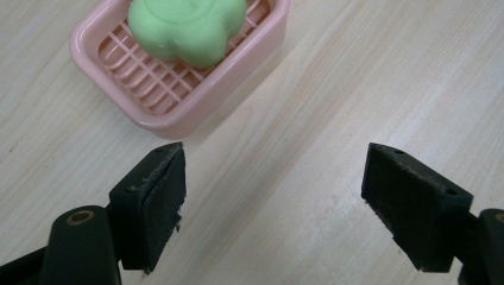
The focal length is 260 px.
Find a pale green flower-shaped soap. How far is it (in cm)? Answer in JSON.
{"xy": [182, 29], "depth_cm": 13.0}
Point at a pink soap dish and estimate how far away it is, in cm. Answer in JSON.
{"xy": [167, 94], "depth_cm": 16.4}
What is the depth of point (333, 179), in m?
0.175
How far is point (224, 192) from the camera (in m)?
0.173
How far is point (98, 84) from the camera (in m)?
0.147
